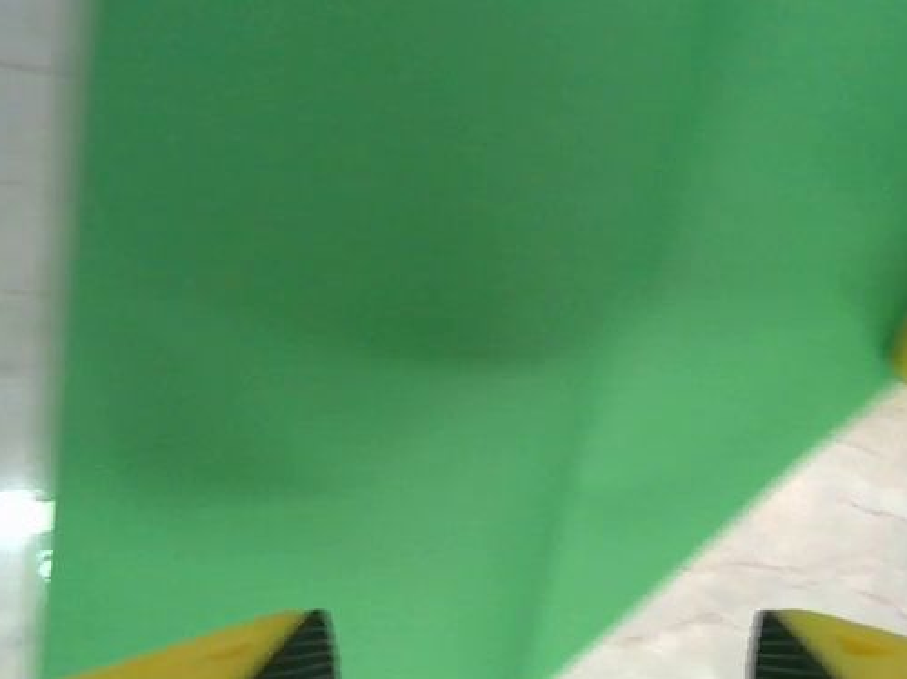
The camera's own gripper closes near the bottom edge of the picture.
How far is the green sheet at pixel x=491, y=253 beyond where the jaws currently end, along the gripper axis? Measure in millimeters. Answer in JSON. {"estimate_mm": 56}
